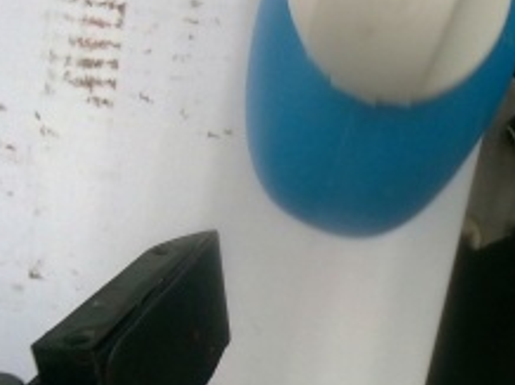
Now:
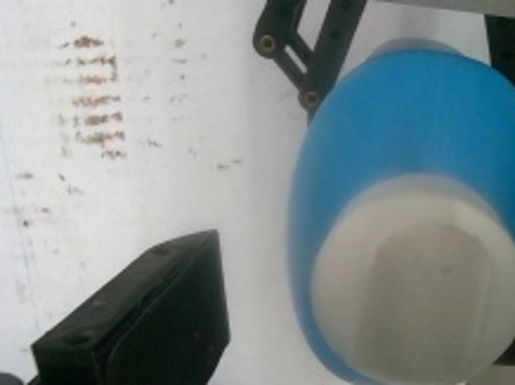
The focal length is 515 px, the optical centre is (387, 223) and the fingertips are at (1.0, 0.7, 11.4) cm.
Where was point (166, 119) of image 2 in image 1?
[164, 76]
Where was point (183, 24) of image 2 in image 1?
out of view
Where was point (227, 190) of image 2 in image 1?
[212, 160]
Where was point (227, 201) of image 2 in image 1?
[210, 172]
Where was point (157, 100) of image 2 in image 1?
[158, 55]
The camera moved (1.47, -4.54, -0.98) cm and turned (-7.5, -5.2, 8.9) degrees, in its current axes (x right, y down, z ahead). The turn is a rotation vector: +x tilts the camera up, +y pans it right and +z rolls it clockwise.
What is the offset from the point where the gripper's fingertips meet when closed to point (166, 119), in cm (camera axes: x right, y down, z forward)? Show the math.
In image 1: (164, 76)
Lens distortion: small
Without the rotation = (164, 76) rotated by (7.5, 5.2, -8.9) degrees = (184, 41)
Shift in y = 41 - 119 = -78 px
Pixels from centre = 41 - 223 = -182 px
Depth = (focal length * move down - pixels from centre * move ahead) / shift = (515 * (-4.54) - (-182) * (-0.98)) / (-78) = (-2338.1 - 178.36) / (-78) = -2516.46 / (-78) = 32.3 cm
Right of the camera ≈ -14.0 cm
Down from the camera ≈ -6.6 cm
From the fingertips = (right, down, depth) - fingertips = (-14.0, -6.6, 32.3) - (1.0, 0.7, 11.4) = (-15.0, -7.3, 20.9) cm
Between the fingers? no
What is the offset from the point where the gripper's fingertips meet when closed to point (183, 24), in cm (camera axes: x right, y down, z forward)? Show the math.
In image 1: out of view, so can't triangulate
Depth ≈ 30.6 cm
Right of the camera ≈ -12.3 cm
Down from the camera ≈ -11.9 cm
From the fingertips = (right, down, depth) - fingertips = (-12.3, -11.9, 30.6) - (1.0, 0.7, 11.4) = (-13.3, -12.6, 19.2) cm
Between the fingers? no
